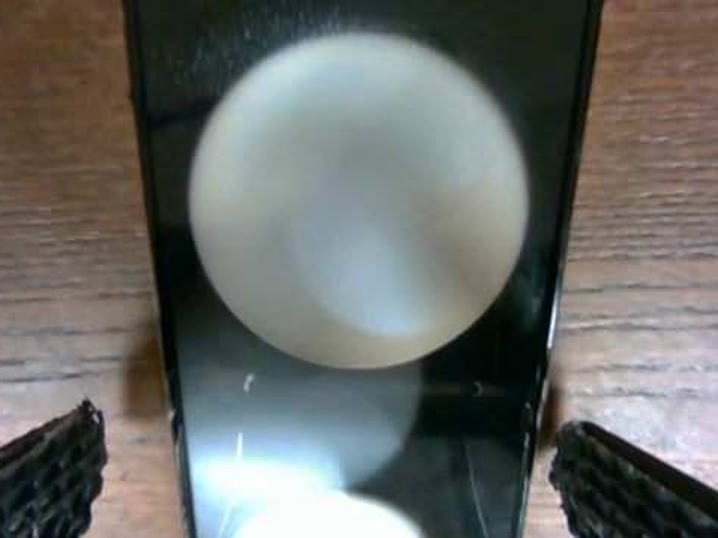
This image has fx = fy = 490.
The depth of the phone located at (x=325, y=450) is 10 centimeters.
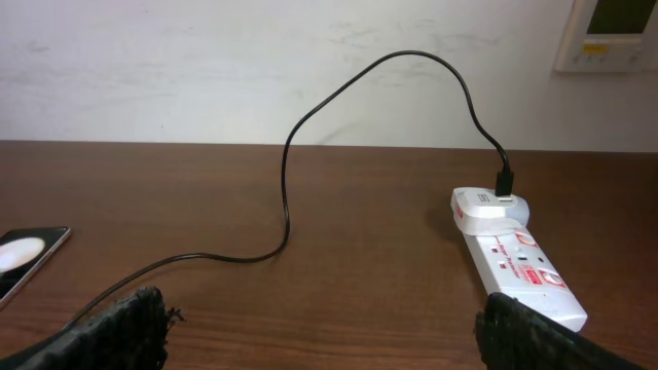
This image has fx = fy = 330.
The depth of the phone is 37 centimeters.
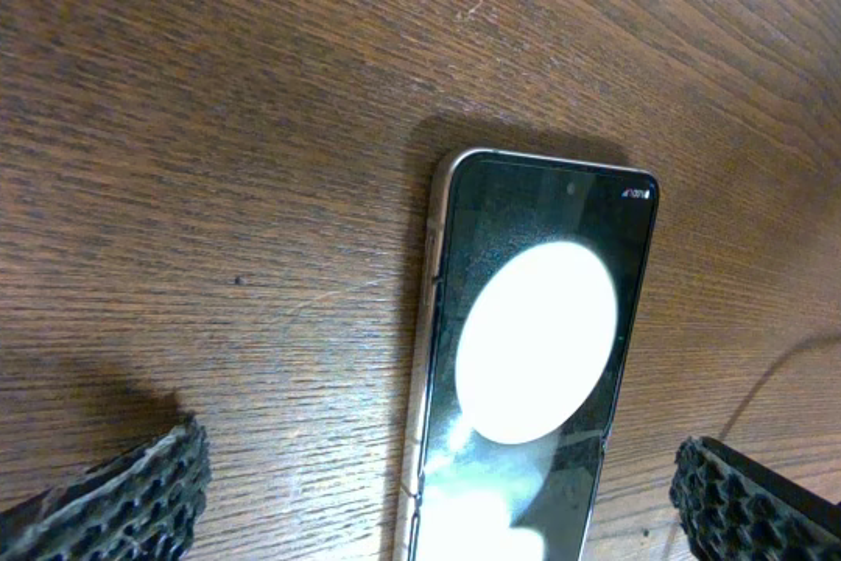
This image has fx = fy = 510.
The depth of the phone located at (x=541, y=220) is 12 centimeters.
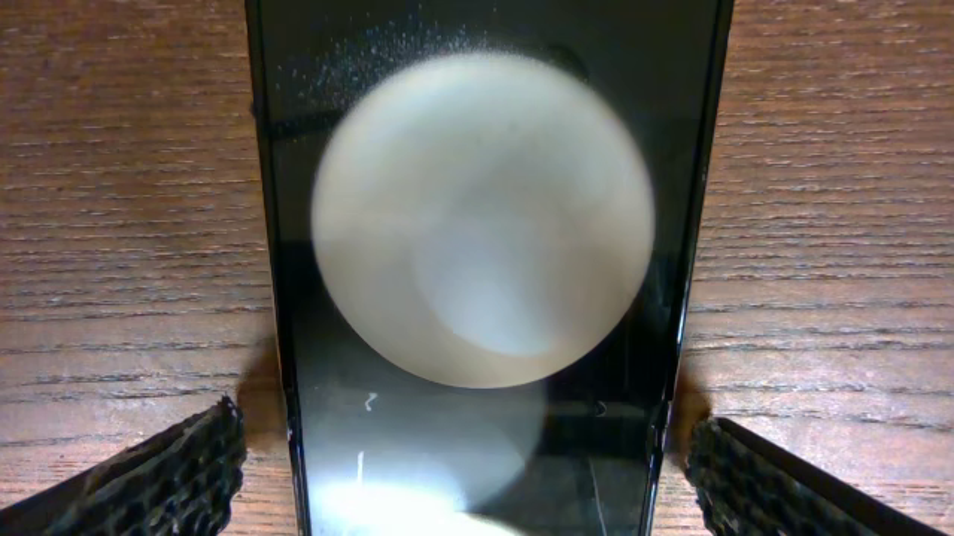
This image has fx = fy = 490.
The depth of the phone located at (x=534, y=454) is 10 centimeters.
